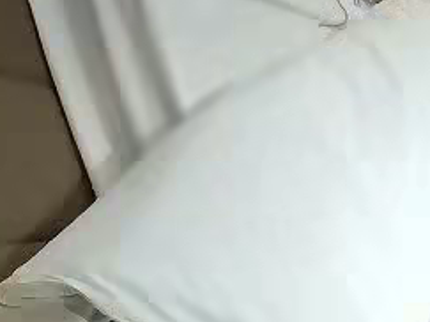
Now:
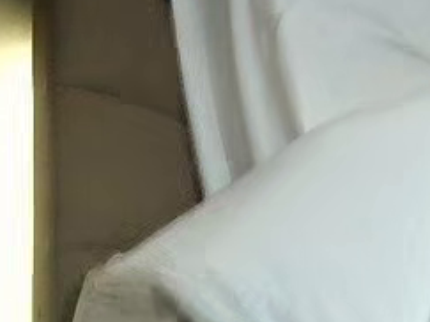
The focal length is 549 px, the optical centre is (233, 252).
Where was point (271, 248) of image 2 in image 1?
[174, 244]
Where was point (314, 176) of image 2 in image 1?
[202, 165]
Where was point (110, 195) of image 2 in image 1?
out of view
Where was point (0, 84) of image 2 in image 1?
out of view
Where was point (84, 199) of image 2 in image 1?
out of view
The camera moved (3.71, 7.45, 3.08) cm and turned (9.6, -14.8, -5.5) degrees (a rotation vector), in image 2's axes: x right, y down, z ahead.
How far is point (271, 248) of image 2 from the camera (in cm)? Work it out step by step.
Match in image 1: (174, 244)
Lens distortion: small
Corrected for the turn = (174, 244) rotated by (-9.6, 14.8, 5.5) degrees = (313, 338)
Shift in y = 338 - 248 = 90 px
Pixels from centre = 338 - 252 = 86 px
Depth = (focal length * move down - pixels from centre * move ahead) / shift = (549 * 7.45 - 86 * 3.08) / 90 = (4090.05 - 264.88) / 90 = 3825.17 / 90 = 42.5 cm
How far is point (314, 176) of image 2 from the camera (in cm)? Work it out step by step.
Match in image 1: (202, 165)
Lens distortion: small
Corrected for the turn = (202, 165) rotated by (-9.6, 14.8, 5.5) degrees = (349, 262)
Shift in y = 262 - 176 = 86 px
Pixels from centre = 262 - 252 = 10 px
Depth = (focal length * move down - pixels from centre * move ahead) / shift = (549 * 7.45 - 10 * 3.08) / 86 = (4090.05 - 30.8) / 86 = 4059.25 / 86 = 47.2 cm
